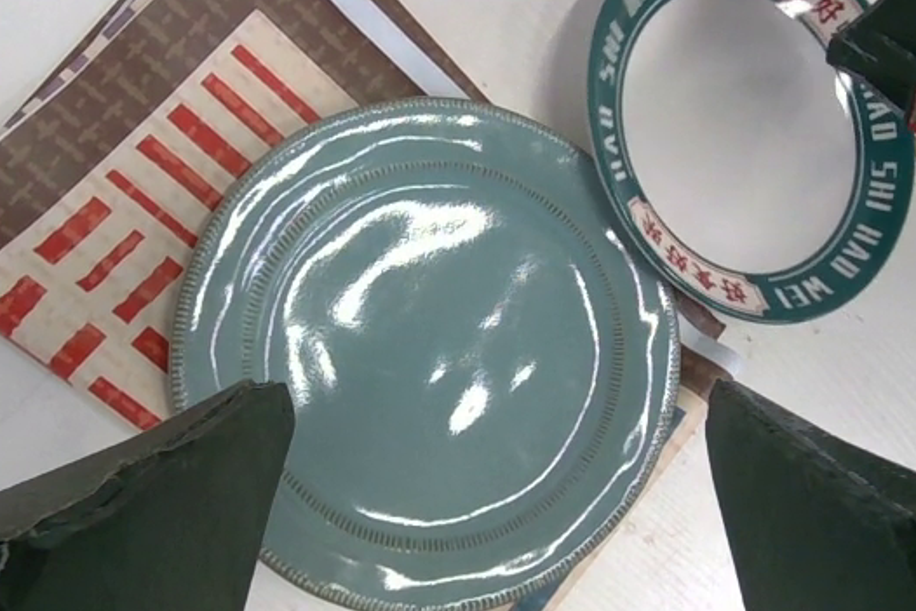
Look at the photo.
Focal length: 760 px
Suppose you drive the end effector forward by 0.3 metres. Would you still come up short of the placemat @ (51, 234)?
No
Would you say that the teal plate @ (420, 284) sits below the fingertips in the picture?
No
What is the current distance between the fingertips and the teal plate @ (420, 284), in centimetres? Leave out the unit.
19.6
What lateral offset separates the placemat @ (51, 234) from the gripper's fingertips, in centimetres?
17.6 left
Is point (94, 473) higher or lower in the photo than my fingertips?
Lower
